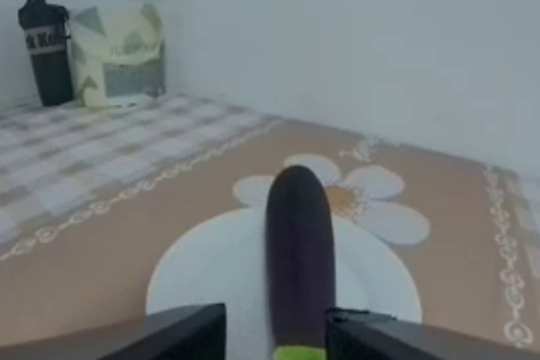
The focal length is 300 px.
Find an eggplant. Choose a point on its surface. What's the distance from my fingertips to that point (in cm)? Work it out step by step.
Where the fingertips would meet: pixel (256, 302), depth ~ 10.7 cm
Eggplant: pixel (302, 294), depth ~ 13.9 cm
Ahead = object depth - fingertip depth = 13.9 - 10.7 = 3.2 cm
Right of the fingertips ~ 2.0 cm
Down from the fingertips ~ 1.2 cm
Total distance = sqrt(ahead**2 + right**2 + down**2) = sqrt(3.2**2 + 2.0**2 + 1.2**2) = 4.0 cm
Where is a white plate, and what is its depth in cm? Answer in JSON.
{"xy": [213, 261], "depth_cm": 18.5}
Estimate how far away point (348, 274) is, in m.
0.184
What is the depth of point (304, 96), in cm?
50.9
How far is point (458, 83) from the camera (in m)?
0.383
